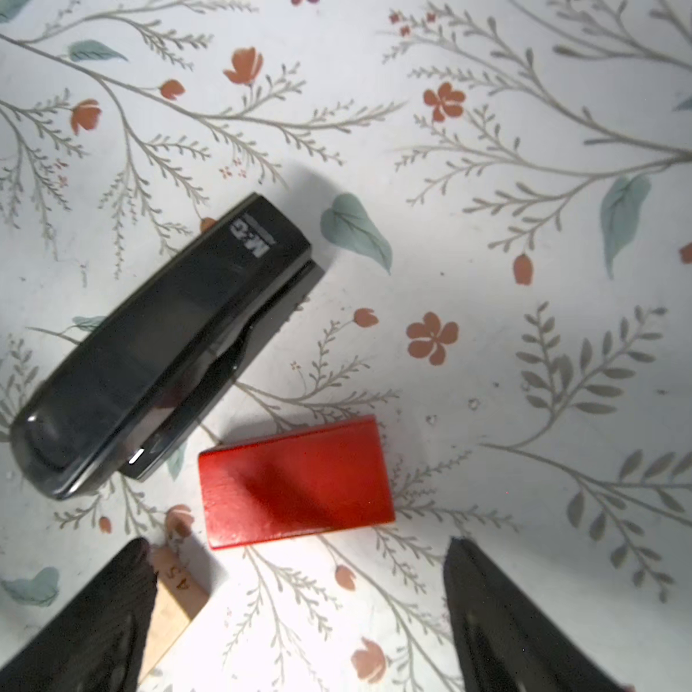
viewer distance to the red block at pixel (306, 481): 0.120 metres.
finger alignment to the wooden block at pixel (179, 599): 0.041 metres to the left, then 0.040 metres down.
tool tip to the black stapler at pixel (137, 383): 0.060 metres.
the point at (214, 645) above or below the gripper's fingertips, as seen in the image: Below.
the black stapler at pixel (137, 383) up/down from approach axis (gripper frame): 0.032 metres up.
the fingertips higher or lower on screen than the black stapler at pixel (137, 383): Lower.
